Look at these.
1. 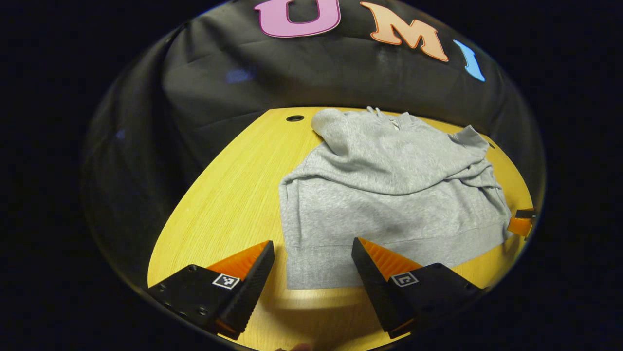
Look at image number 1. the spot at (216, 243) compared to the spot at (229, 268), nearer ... The spot at (229, 268)
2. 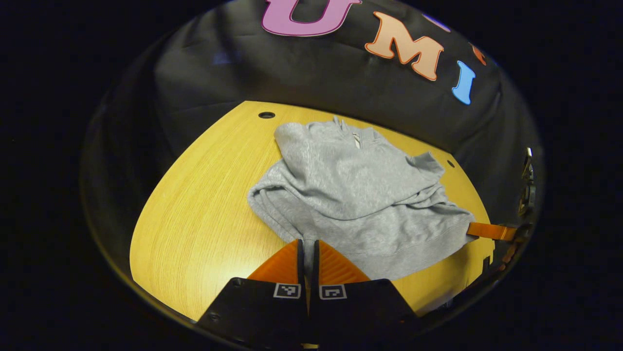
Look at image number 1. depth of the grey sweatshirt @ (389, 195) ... 7 inches
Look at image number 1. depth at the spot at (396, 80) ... 15 inches
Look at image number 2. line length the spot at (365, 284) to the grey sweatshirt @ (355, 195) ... 8 inches
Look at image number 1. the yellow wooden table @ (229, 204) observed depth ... 8 inches
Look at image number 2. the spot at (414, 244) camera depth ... 8 inches
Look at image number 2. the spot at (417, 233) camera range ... 9 inches
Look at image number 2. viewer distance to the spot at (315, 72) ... 15 inches
